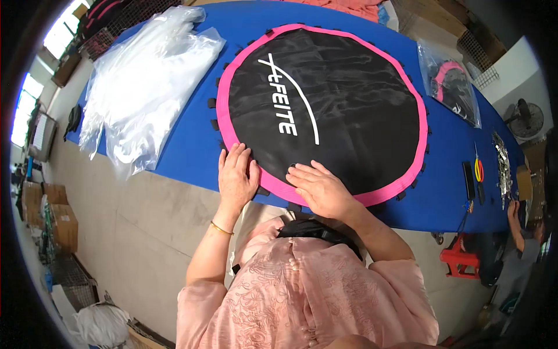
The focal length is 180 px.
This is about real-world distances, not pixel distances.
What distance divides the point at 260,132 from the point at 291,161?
0.12 m

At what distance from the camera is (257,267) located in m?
0.25

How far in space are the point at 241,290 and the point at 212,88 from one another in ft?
1.76

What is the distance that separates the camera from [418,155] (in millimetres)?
469

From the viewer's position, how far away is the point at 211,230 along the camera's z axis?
38.0 centimetres

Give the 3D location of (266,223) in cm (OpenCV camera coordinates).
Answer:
(-6.1, 15.9, 55.4)

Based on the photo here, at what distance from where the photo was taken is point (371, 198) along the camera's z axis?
0.43m

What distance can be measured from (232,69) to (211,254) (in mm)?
544

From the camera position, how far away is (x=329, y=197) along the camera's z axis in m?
0.36

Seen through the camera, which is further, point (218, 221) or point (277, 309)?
point (218, 221)

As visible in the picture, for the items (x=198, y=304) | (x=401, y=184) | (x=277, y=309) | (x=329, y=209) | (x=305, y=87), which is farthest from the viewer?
(x=305, y=87)

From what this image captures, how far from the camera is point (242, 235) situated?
1.831 feet

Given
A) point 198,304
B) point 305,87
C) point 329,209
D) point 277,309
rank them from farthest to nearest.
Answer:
point 305,87 → point 329,209 → point 198,304 → point 277,309

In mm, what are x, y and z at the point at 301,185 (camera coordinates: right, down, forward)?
(37, 29, 409)

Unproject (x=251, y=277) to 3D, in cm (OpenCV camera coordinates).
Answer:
(-5.1, 15.4, 23.0)

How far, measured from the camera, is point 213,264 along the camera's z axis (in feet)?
1.14

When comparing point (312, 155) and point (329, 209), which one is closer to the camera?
point (329, 209)

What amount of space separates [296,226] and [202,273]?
0.929 feet

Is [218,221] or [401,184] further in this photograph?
[401,184]

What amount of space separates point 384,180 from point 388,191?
3.5cm

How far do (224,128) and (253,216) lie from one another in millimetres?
282

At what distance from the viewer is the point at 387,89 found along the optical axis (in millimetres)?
495

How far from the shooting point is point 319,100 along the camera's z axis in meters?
0.49
